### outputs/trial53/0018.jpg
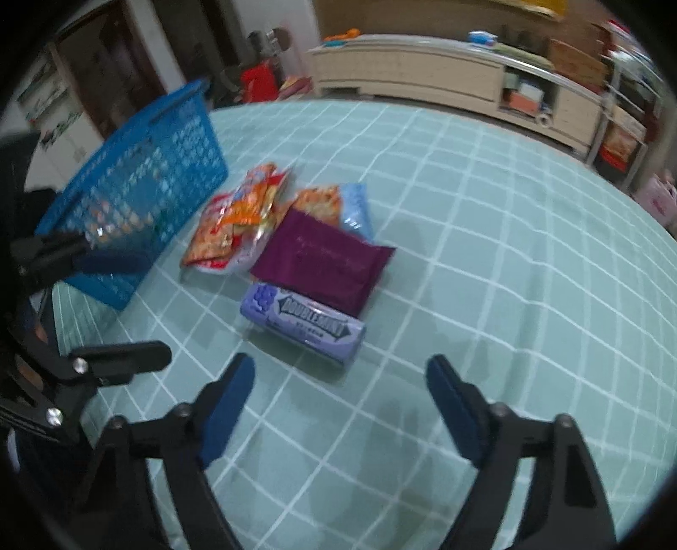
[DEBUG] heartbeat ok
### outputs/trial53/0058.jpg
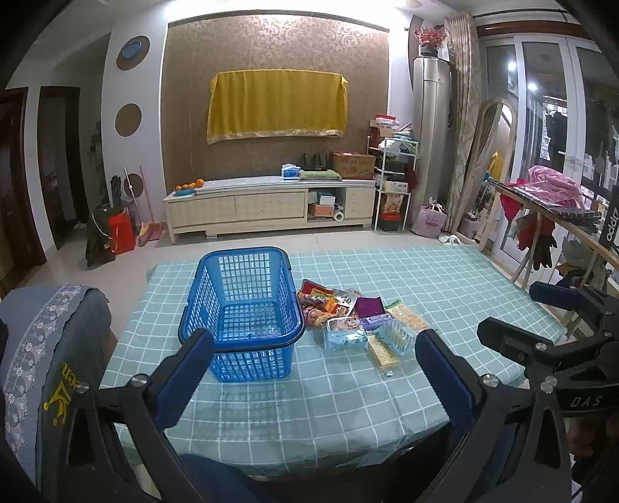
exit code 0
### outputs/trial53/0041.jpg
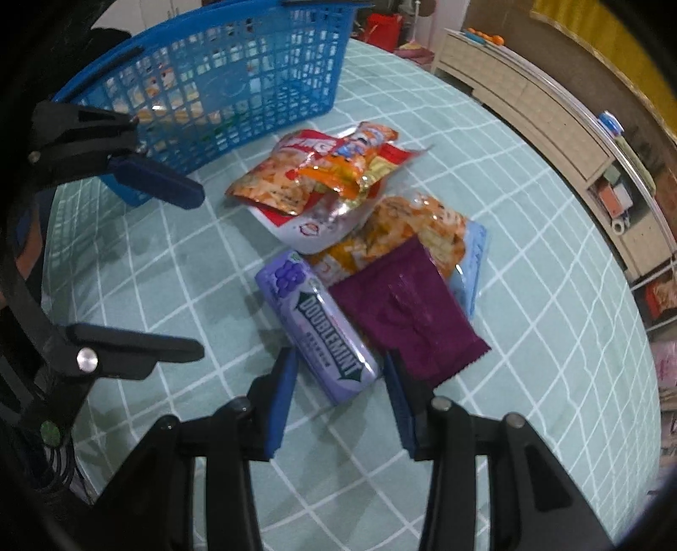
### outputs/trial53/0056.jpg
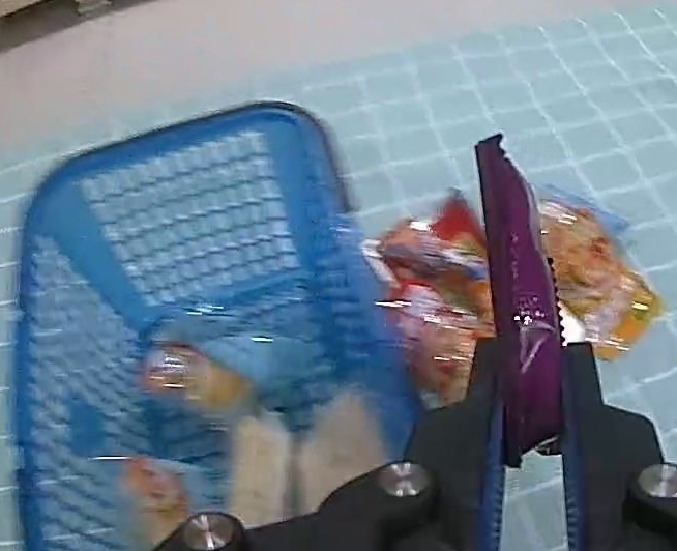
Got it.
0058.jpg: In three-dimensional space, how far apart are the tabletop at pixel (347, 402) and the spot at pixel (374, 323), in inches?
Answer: ~7.2 in
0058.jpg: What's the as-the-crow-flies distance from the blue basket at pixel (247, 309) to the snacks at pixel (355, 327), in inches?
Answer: ~9.6 in
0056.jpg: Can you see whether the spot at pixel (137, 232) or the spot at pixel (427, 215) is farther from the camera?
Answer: the spot at pixel (427, 215)
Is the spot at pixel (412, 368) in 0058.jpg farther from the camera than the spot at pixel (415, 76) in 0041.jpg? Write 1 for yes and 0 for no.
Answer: 1
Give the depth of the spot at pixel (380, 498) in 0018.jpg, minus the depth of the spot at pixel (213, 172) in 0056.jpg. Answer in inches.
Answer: -9.8 in
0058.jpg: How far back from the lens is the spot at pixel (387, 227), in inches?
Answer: ~78.6 in
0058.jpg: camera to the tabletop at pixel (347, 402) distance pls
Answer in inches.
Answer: ~13.6 in
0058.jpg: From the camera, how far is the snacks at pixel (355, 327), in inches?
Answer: ~17.6 in
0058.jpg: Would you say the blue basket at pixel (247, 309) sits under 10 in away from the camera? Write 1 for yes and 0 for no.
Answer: 0
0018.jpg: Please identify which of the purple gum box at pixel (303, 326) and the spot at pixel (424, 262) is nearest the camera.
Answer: the purple gum box at pixel (303, 326)
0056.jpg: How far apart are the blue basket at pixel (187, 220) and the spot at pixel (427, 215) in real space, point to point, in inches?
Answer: ~6.6 in
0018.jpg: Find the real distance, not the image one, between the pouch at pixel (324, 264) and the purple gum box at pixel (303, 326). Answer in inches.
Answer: ~1.5 in
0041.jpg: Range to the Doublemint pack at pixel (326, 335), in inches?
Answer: ~4.4 in
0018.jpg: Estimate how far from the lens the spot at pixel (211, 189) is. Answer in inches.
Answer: ~9.7 in
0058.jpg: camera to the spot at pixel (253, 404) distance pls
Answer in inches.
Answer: ~12.8 in
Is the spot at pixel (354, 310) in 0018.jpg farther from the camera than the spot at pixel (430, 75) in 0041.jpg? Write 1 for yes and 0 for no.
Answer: 0
